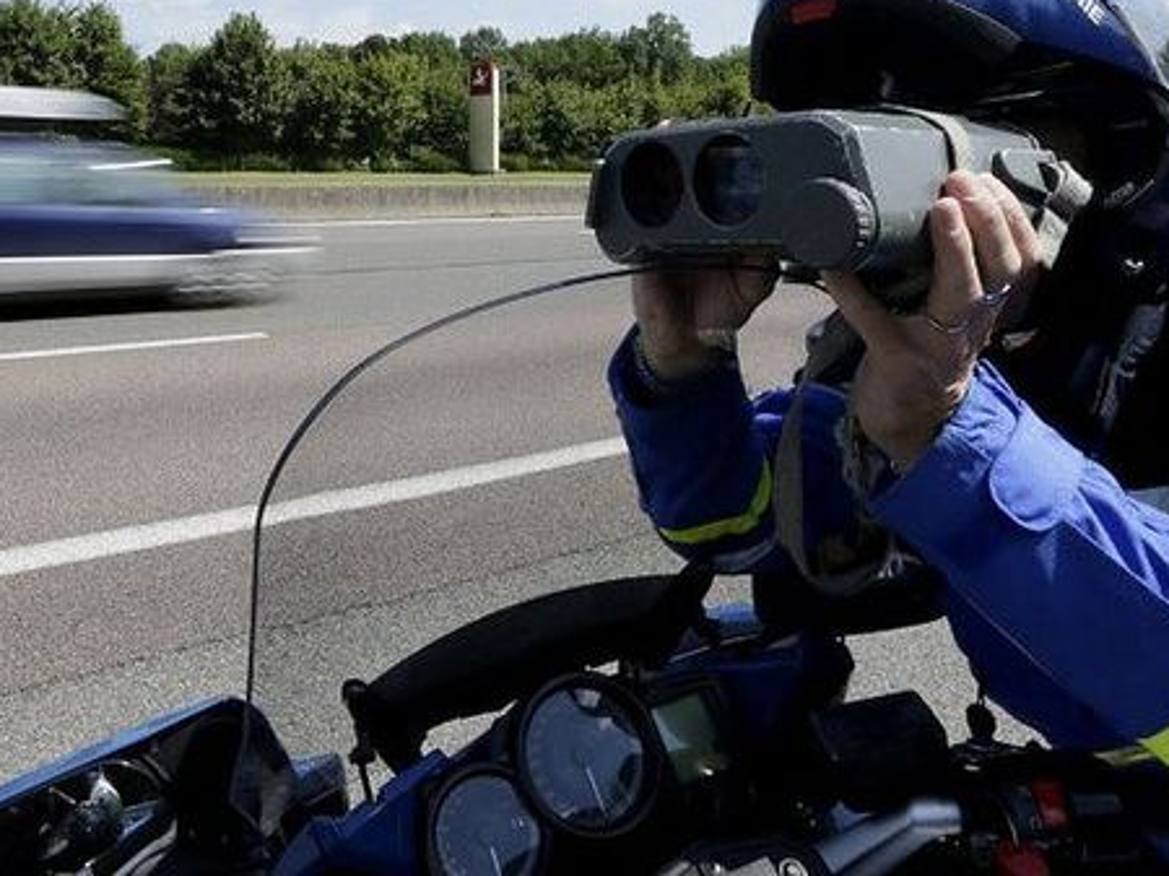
Jaw opening for the speedometer dial near column 588, row 755?
Answer:
Roughly 0.3 feet.
What's the distance from my viewpoint to the laser speed gun?
Answer:
Roughly 4.0 feet.
The speedometer dial near column 588, row 755 and the motorcycle windshield: which is further from the camera?
Answer:
The motorcycle windshield.
Range to the blue helmet?
Answer:
Roughly 5.0 feet.
